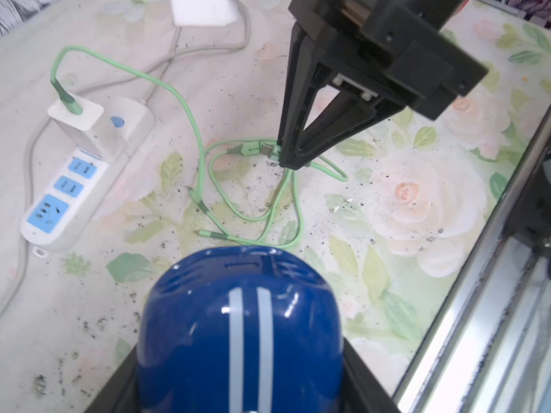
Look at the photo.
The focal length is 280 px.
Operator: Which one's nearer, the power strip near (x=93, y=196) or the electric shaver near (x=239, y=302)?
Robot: That's the electric shaver.
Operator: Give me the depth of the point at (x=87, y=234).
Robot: About 11.9 inches.
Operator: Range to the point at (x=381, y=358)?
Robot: Somewhere near 11.0 inches.
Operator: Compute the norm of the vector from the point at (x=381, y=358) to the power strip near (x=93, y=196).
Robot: My estimate is 13.1 inches.
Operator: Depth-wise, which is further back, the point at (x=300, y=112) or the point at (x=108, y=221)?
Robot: I'd go with the point at (x=108, y=221).
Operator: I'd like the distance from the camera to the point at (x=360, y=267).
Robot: Around 12.2 inches.
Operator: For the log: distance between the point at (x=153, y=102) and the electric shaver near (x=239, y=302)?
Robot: Best guess: 15.1 inches.
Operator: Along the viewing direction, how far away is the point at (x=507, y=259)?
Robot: 12.9 inches or so.
